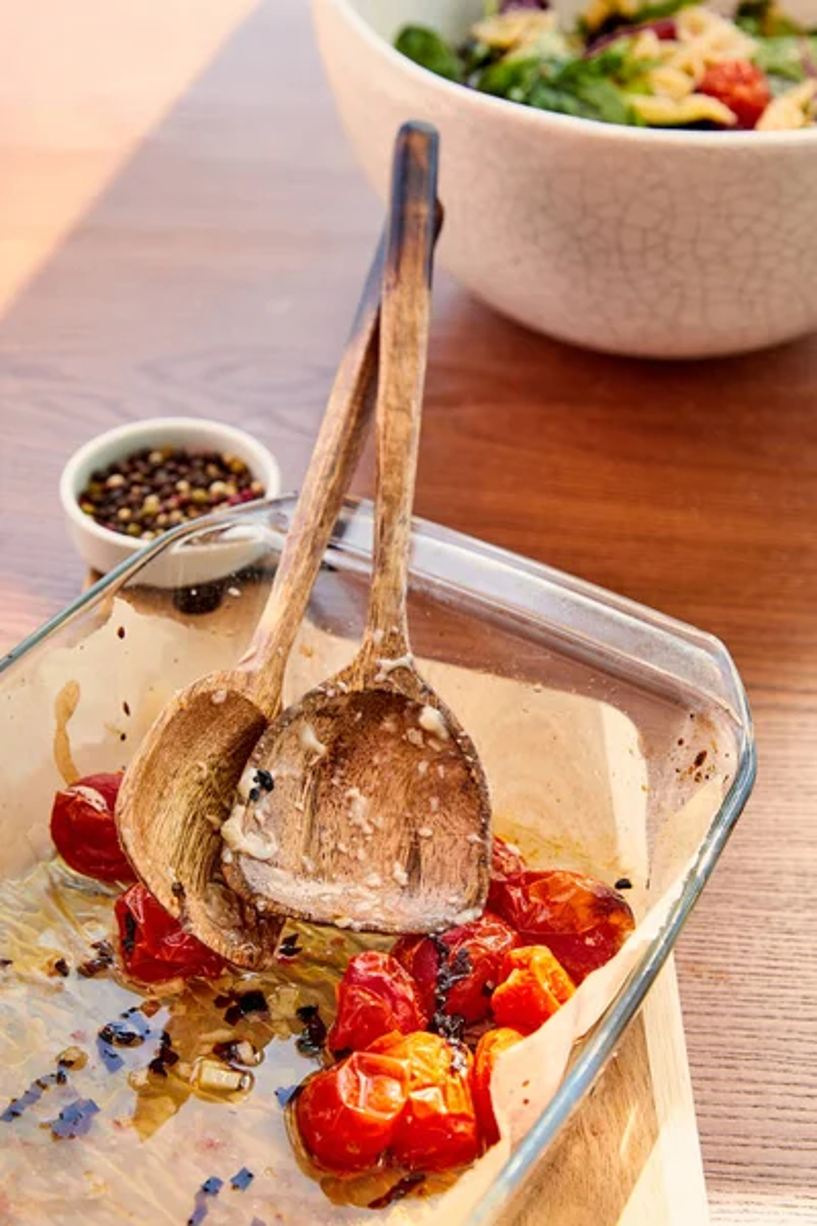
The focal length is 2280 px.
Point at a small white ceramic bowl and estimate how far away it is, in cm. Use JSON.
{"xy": [162, 436], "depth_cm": 84.5}
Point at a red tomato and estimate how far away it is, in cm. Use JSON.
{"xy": [434, 1102], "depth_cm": 61.8}
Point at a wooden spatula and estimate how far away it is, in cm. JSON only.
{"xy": [376, 720], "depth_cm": 69.0}
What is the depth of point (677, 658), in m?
0.692
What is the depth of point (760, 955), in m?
0.711
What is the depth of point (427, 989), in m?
0.660
